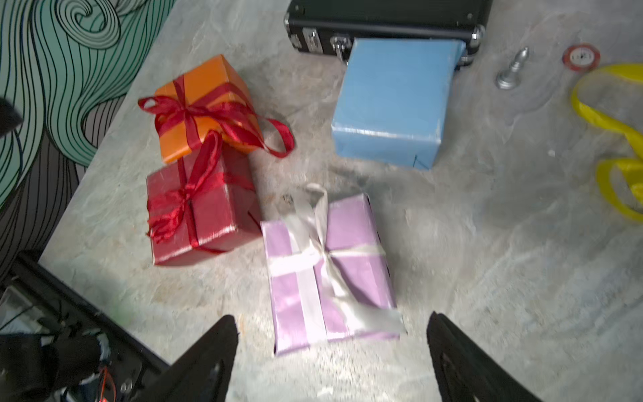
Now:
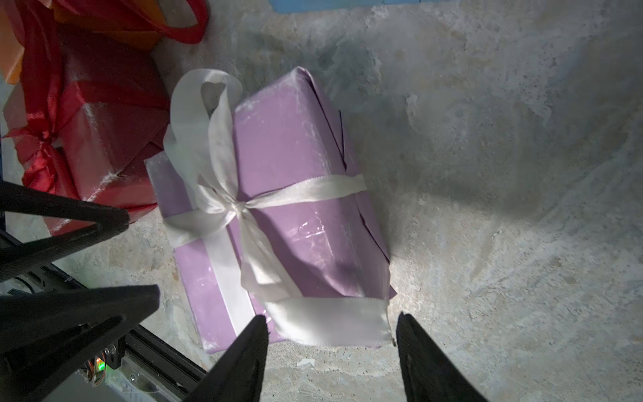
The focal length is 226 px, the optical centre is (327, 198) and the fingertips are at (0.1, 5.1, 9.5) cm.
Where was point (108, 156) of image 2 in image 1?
[232, 216]
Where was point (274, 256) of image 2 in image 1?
[344, 282]
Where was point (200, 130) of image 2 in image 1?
[307, 212]
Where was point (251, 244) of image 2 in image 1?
[334, 273]
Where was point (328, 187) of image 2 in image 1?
[374, 249]
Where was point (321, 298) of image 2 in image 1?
[368, 307]
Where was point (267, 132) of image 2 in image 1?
[346, 219]
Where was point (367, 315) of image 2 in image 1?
[393, 317]
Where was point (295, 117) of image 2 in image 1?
[362, 215]
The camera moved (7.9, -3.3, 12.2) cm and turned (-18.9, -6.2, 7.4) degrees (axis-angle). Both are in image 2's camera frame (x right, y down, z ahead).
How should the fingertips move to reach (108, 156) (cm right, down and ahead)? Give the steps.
In image 1: (232, 216)
Lens distortion: small
With the camera's turn undone = (232, 216) rotated by (18.9, 6.2, -7.4) degrees = (256, 152)
Shift in x = 256 - 108 = 148 px
Pixels from centre = 256 - 327 = -71 px
Depth = (focal length · move right - pixels from centre · move ahead) / shift = (226 · 7.9 - (-71) · 12.2) / 148 = (1785.4 - (-866.2)) / 148 = 2651.6 / 148 = 17.9 cm
Right of the camera ≈ -17.4 cm
Down from the camera ≈ -3.1 cm
From the fingertips = (right, down, depth) - fingertips = (-17.4, -3.1, 17.9) - (0.1, 5.1, 9.5) = (-17.5, -8.2, 8.4) cm
Between the fingers? no
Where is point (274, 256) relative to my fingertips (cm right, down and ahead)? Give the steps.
In image 1: (344, 282)
Lens distortion: small
With the camera's turn undone = (344, 282) rotated by (18.9, 6.2, -7.4) degrees = (373, 200)
Shift in x = 373 - 274 = 99 px
Pixels from centre = 373 - 327 = 46 px
Depth = (focal length · move right - pixels from centre · move ahead) / shift = (226 · 7.9 - 46 · 12.2) / 99 = (1785.4 - 561.2) / 99 = 1224.2 / 99 = 12.4 cm
Right of the camera ≈ -2.9 cm
Down from the camera ≈ 3.0 cm
From the fingertips = (right, down, depth) - fingertips = (-2.9, 3.0, 12.4) - (0.1, 5.1, 9.5) = (-3.0, -2.1, 2.9) cm
Between the fingers? no
